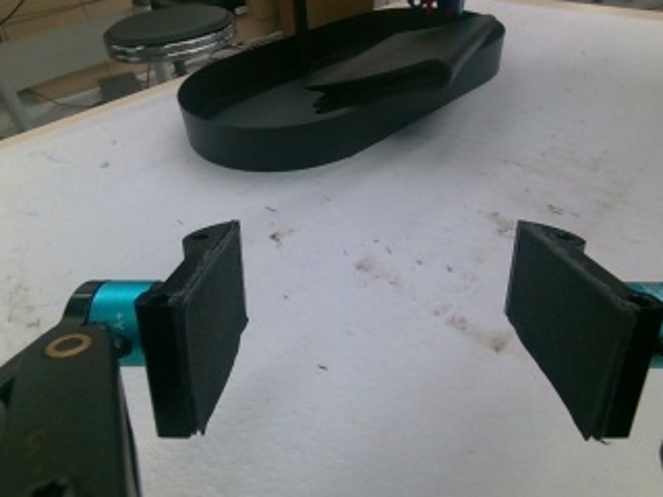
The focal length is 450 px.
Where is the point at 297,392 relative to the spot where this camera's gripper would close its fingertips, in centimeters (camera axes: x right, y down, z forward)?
(-2.4, 4.5, 5.1)

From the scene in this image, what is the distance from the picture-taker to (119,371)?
66 mm

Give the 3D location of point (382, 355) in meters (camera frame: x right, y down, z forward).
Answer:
(0.020, 0.041, 0.174)

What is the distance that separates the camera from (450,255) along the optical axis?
0.698 ft

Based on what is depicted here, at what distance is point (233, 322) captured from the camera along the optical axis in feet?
0.35

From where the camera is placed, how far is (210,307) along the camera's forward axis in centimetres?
8.9

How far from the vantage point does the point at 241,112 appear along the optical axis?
1.166ft

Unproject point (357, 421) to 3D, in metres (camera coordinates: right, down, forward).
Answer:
(0.009, 0.059, 0.154)

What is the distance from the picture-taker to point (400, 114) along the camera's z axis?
0.998 feet

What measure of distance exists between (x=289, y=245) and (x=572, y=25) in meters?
0.43

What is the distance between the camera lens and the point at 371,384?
16.4cm

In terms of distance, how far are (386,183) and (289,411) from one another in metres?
0.15

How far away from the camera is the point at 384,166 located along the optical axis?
27.8 centimetres

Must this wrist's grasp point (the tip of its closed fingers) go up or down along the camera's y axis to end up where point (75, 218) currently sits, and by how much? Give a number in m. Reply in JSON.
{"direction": "up", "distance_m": 0.025}

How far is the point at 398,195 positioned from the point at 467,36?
148 millimetres

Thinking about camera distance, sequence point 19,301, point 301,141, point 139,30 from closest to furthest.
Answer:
point 19,301, point 301,141, point 139,30

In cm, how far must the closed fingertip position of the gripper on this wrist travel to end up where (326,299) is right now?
8.7

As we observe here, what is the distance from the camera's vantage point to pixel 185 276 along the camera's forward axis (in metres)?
0.08

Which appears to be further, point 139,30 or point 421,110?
point 139,30

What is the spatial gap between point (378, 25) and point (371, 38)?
13mm

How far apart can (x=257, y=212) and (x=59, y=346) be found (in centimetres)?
18.6

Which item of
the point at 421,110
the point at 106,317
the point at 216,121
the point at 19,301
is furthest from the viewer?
the point at 216,121

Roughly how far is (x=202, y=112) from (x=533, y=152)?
242 millimetres

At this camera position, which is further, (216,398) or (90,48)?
(90,48)

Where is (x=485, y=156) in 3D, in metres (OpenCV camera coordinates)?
(0.096, -0.057, 0.278)

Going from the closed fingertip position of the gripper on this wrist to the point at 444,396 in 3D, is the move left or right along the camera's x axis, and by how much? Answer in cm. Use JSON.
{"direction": "right", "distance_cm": 2.9}

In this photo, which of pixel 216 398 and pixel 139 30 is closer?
pixel 216 398
